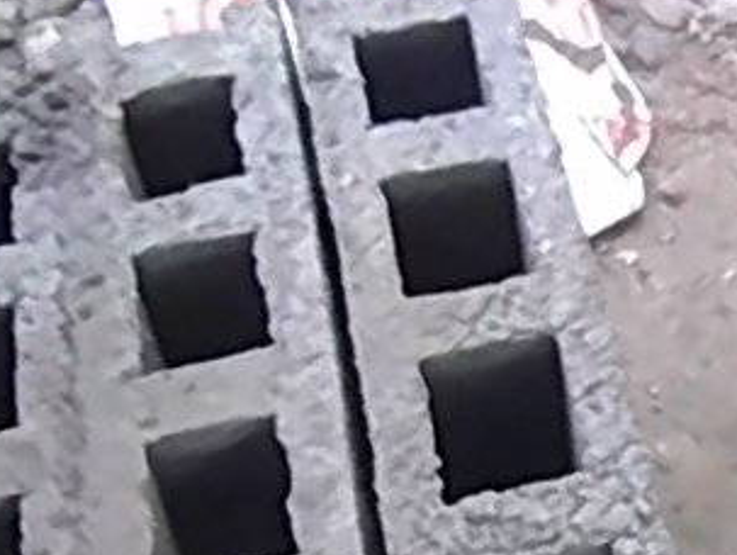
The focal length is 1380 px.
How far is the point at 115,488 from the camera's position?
64.4 cm

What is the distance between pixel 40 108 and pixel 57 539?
0.819ft

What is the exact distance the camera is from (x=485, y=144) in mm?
713

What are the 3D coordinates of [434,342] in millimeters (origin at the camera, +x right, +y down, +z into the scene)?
(31, 30, 650)

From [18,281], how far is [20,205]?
0.151ft

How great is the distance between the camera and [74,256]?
0.722 m

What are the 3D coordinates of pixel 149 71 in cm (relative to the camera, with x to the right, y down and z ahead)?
(-11.8, -11.2, 78.1)

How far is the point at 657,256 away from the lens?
1.163 metres

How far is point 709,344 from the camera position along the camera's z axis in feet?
3.625

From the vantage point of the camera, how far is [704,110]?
4.091 feet

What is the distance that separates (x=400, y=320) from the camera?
25.86 inches

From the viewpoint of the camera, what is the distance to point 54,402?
68.1 cm

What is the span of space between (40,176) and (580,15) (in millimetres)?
679

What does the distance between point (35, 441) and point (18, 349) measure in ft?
0.174

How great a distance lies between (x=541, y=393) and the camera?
2.153 ft

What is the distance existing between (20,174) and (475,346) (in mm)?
269

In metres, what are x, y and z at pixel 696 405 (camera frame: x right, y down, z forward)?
(0.260, 0.101, 1.071)

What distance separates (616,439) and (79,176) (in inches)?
12.68
